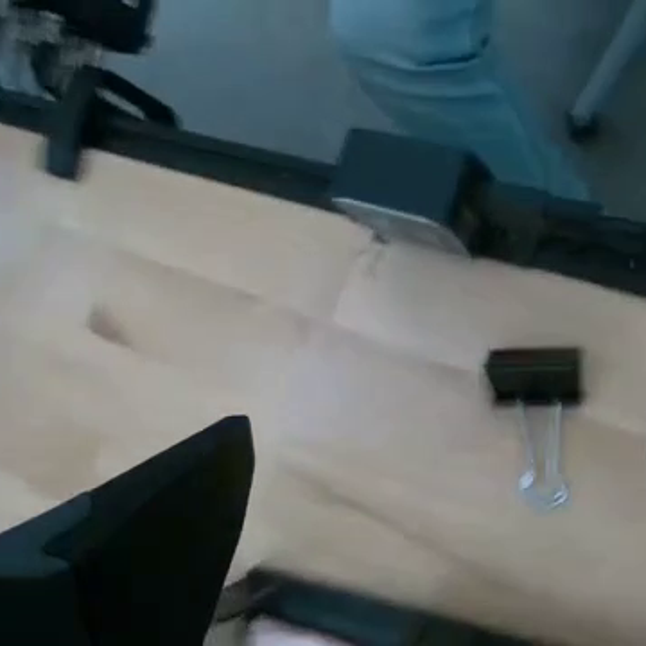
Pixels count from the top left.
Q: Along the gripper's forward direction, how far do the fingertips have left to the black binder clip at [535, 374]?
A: Around 8.9 cm forward.
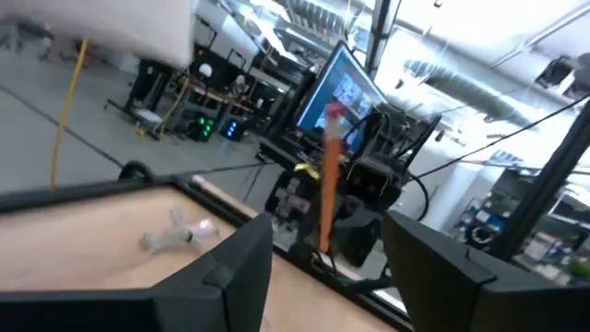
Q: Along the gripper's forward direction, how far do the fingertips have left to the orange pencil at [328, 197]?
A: Around 18.0 cm forward.
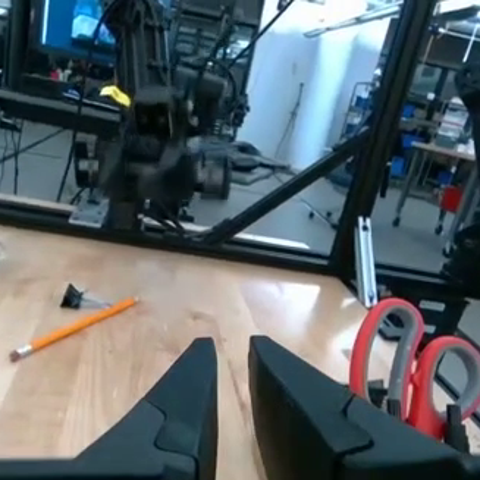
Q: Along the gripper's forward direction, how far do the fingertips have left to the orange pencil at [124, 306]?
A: Around 39.0 cm forward.
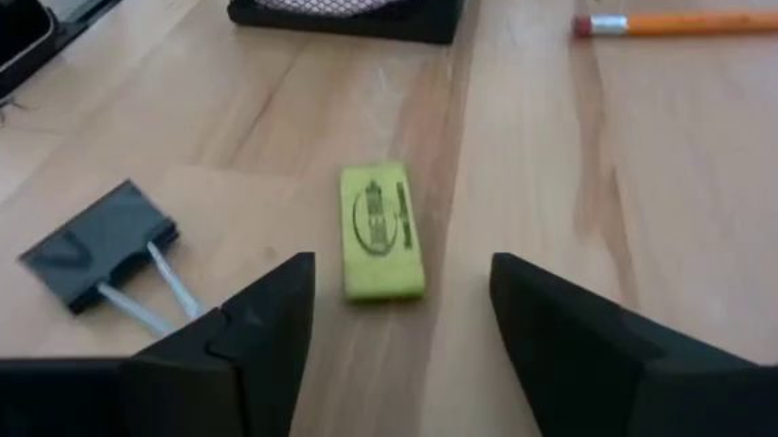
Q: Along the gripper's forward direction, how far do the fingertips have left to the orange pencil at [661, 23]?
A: Around 9.4 cm forward.
